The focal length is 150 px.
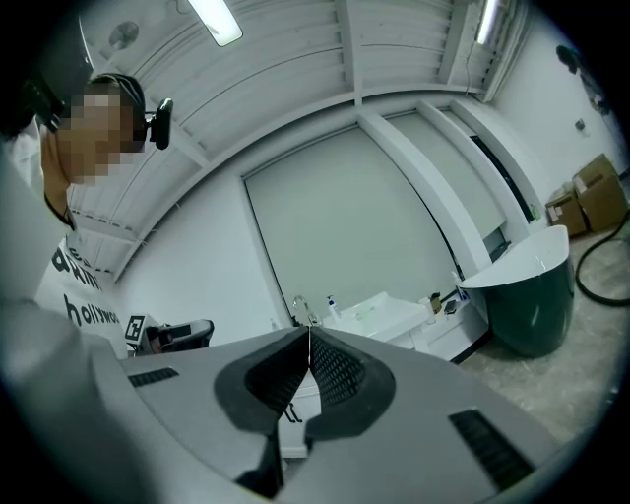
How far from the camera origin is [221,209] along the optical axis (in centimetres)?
131.7

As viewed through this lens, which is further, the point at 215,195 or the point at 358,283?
the point at 215,195

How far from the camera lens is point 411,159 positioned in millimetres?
1027

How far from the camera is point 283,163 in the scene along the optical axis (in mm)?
1459

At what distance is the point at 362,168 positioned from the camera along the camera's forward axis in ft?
4.211

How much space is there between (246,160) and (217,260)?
1.079 meters

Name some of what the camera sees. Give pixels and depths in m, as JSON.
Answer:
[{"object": "vanity", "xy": [380, 313], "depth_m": 0.692}]

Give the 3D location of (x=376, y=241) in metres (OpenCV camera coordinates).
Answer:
(0.529, -0.110, 1.162)

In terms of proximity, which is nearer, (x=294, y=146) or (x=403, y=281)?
(x=403, y=281)

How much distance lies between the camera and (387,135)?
111.6 centimetres

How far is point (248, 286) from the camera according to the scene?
1.108 metres

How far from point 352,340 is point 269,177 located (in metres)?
1.709

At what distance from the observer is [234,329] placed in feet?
3.537

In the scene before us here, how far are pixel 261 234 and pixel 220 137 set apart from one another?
3.871ft

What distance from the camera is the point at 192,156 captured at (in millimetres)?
1090

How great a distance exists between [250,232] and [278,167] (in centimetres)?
81.8

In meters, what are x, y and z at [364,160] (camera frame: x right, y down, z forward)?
(0.524, -0.937, 1.293)
